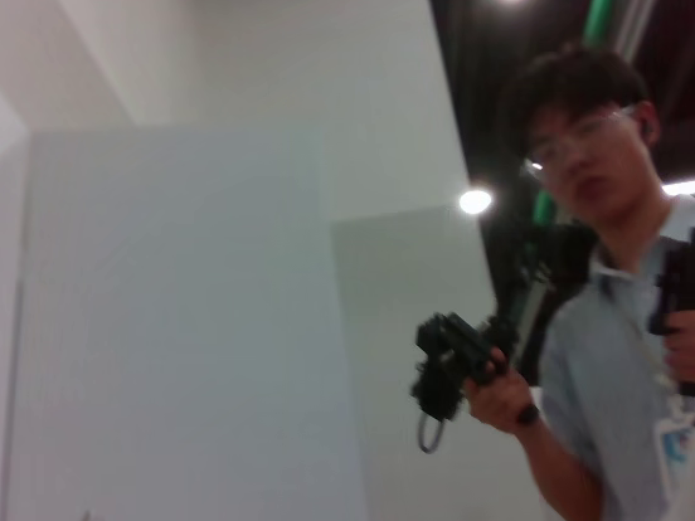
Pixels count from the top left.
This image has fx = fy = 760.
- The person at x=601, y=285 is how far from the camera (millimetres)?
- It's roughly 1076 millimetres from the lens.
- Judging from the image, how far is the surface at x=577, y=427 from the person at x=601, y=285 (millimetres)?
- Around 200 millimetres, point to point.
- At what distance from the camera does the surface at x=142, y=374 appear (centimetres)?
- About 86.5 centimetres from the camera.
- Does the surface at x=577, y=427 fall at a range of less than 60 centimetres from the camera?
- no
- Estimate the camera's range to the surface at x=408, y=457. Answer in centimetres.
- I'd say 188.0 centimetres.
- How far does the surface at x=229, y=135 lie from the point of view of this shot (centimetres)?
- That's 103.5 centimetres.
